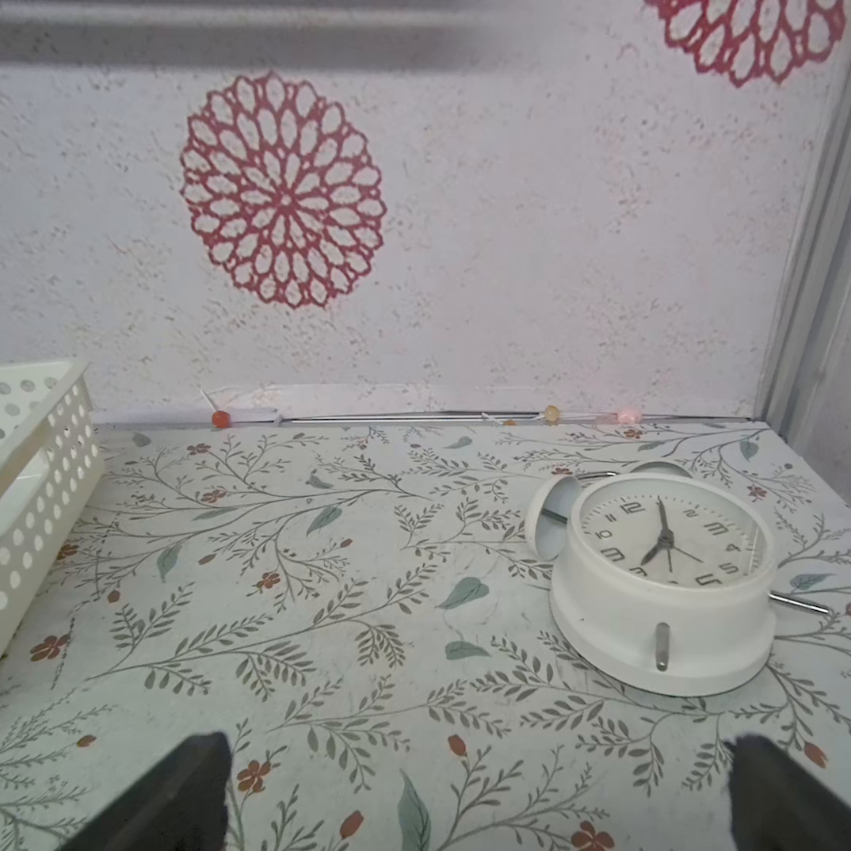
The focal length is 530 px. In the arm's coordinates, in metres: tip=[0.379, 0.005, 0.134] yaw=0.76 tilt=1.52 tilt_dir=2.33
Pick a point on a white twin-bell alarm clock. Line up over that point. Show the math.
White twin-bell alarm clock: at (665, 556)
Spot straight below the gripper: below the image
Error right in the image: about 0.096 m
Error up in the image: about 0.158 m
Image right, in the arm's axes = (cos(yaw), sin(yaw)) = (cos(0.76), sin(0.76)) = (0.725, 0.689)
Image up, in the arm's axes = (-sin(yaw), cos(yaw)) = (-0.689, 0.725)
Move = error right * image right + error up * image up = 0.096 * (0.725, 0.689) + 0.158 * (-0.689, 0.725) = (-0.039, 0.181) m
Target = tip + move = (0.379, 0.005) + (-0.039, 0.181) = (0.340, 0.186) m
Distance to move = sqrt((-0.039)^2 + 0.181^2) = 0.185 m
Lined up already (within 0.02 m)? 0.185 >= 0.02, so no
